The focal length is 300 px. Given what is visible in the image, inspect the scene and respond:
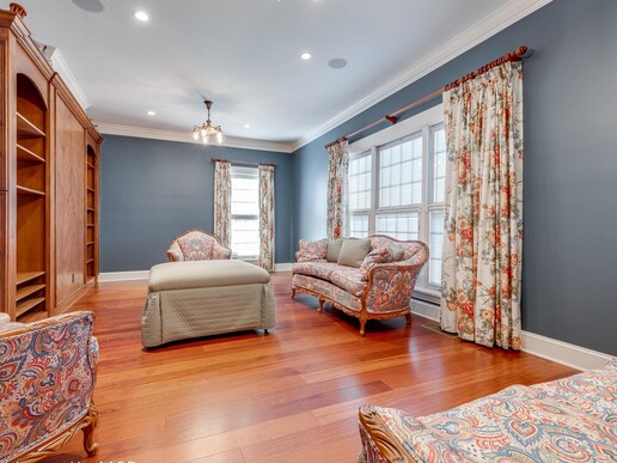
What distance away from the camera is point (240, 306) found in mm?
2777

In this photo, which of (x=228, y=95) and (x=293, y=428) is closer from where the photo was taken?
(x=293, y=428)

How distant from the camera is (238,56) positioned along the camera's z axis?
10.9 feet

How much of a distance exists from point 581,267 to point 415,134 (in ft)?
7.26

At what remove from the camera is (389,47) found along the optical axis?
3160 millimetres

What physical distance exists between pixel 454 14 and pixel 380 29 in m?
0.63

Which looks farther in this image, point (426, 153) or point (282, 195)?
point (282, 195)

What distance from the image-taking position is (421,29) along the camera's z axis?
288 cm

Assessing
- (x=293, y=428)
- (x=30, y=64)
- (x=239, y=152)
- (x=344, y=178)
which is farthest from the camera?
(x=239, y=152)

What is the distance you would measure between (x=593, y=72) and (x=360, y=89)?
8.17ft

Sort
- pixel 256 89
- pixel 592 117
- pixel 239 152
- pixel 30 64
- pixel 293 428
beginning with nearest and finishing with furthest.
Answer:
1. pixel 293 428
2. pixel 592 117
3. pixel 30 64
4. pixel 256 89
5. pixel 239 152

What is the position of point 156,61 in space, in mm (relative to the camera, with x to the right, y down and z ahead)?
(-1703, -1890, 3385)

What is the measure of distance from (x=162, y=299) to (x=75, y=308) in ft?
6.64

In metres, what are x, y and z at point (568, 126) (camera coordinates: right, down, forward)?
(1.91, -0.77, 2.27)

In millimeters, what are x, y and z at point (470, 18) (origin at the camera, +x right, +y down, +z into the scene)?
(1440, -1895, 2748)

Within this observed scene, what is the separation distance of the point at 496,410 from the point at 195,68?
4047mm

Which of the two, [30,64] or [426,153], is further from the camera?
[426,153]

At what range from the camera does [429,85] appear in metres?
3.42

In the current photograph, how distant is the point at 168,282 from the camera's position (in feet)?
8.16

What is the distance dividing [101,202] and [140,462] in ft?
17.6

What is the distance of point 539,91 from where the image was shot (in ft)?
8.01

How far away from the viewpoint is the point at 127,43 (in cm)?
306

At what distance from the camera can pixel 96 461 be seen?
4.24 feet
